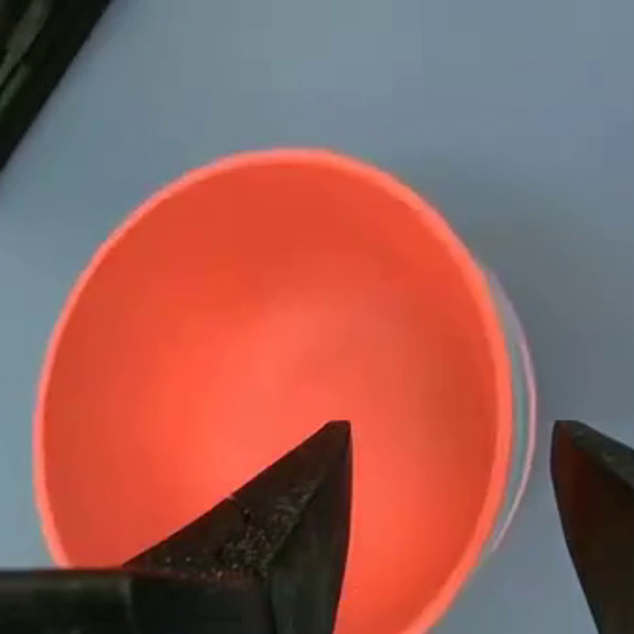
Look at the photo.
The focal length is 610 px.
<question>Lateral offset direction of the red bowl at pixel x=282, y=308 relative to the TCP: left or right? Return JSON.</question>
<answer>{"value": "left"}</answer>
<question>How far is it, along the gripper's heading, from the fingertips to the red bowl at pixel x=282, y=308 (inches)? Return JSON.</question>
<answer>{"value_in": 5.2}</answer>
